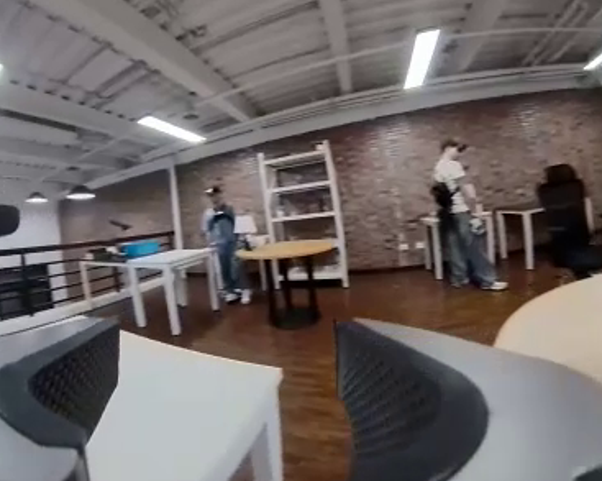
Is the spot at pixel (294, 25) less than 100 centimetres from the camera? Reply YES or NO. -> NO
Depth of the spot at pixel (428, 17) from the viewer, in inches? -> 86.6
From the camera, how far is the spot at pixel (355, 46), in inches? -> 105.0
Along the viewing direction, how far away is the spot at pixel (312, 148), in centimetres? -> 414.9
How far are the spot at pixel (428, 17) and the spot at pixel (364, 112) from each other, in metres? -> 1.788
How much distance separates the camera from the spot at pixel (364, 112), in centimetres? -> 385.3
